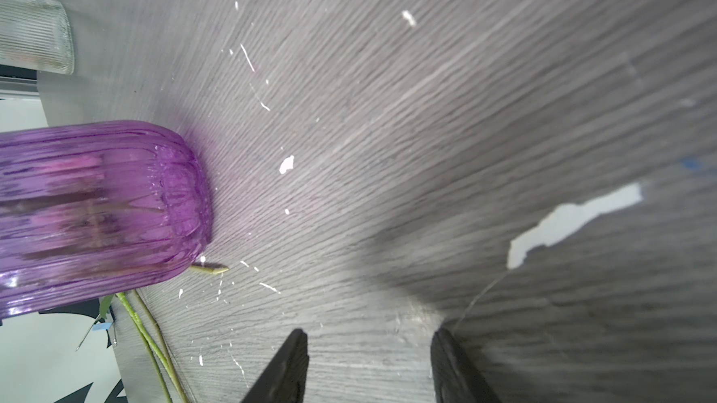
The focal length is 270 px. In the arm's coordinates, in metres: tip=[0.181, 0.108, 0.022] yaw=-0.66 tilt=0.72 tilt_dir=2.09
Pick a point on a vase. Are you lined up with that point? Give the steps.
Vase: at (96, 211)
Where the gripper would land, going straight down: (395, 316)
Gap right in the picture ≈ -0.148 m
Gap up in the picture ≈ 0.027 m
Picture right, in the arm's axes = (cos(yaw), sin(yaw)) = (cos(-0.66), sin(-0.66)) = (0.790, -0.613)
Picture up, in the arm's axes = (-sin(yaw), cos(yaw)) = (0.613, 0.790)
Move = gap right · picture right + gap up · picture up = -0.148 · (0.790, -0.613) + 0.027 · (0.613, 0.790) = (-0.100, 0.112) m
Target = tip + move = (0.181, 0.108) + (-0.100, 0.112) = (0.081, 0.220) m
Length of the move = √((-0.100)² + 0.112²) = 0.150 m
Lined up (within 0.02 m)? 0.150 ≥ 0.02, so no
